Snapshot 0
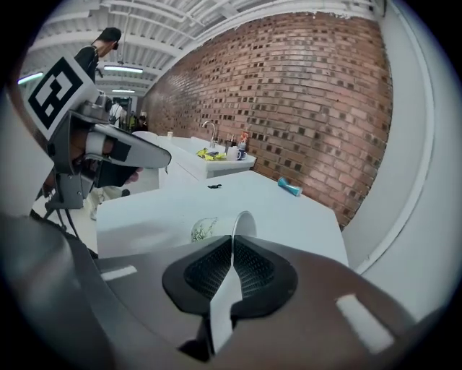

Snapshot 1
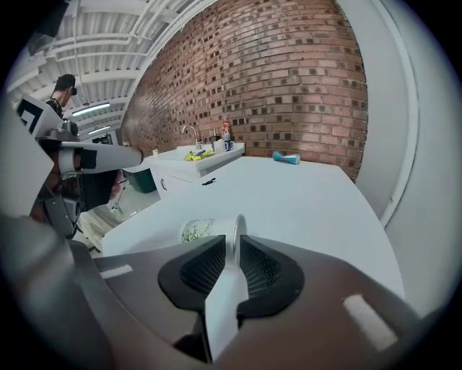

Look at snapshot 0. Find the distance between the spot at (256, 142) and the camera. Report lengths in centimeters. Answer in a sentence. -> The spot at (256, 142) appears at a camera distance of 84.2 centimeters.
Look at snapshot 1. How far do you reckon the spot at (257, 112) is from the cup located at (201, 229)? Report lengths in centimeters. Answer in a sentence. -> Between the spot at (257, 112) and the cup located at (201, 229), the distance is 80.6 centimeters.
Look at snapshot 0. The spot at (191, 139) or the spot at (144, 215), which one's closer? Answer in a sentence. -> Of the spot at (144, 215) and the spot at (191, 139), the camera is closer to the spot at (144, 215).
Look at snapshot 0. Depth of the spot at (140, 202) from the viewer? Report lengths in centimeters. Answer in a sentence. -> The estimated depth of the spot at (140, 202) from the camera is 23.4 centimeters.
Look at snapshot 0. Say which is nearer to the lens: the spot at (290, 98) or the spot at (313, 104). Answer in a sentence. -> The spot at (290, 98) and the spot at (313, 104) differ in depth, and the closer of them is the spot at (313, 104).
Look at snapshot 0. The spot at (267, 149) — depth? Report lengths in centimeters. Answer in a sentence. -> Measured from the camera, the spot at (267, 149) is 79.8 centimeters away.
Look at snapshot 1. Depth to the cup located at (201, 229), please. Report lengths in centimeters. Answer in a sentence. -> From where the picture was taken, the cup located at (201, 229) is about 13.5 centimeters away.
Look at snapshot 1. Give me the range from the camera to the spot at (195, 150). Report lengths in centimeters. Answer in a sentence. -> Seen from the camera, the spot at (195, 150) lies at a depth of 108.1 centimeters.
